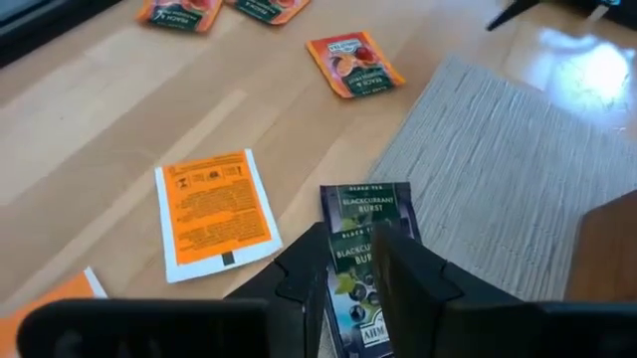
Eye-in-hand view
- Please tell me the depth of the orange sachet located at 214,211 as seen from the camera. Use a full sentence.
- Measured from the camera, the orange sachet located at 214,211 is 20.3 cm away.
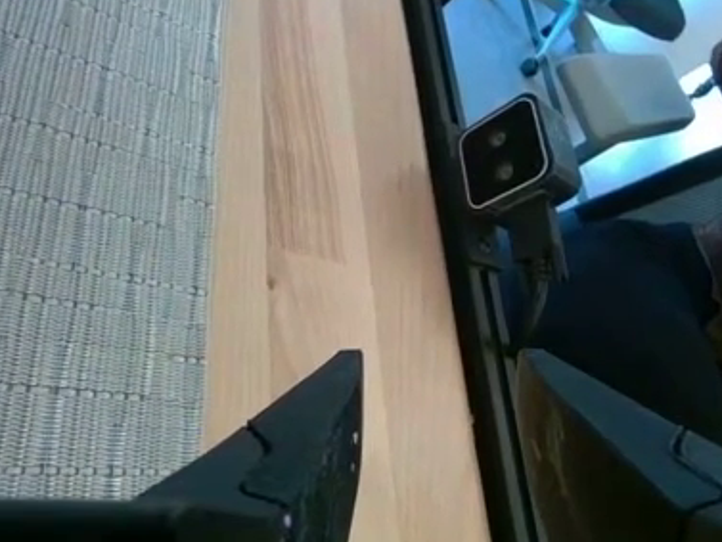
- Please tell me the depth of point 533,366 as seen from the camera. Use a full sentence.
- Measured from the camera, point 533,366 is 9.5 cm away.
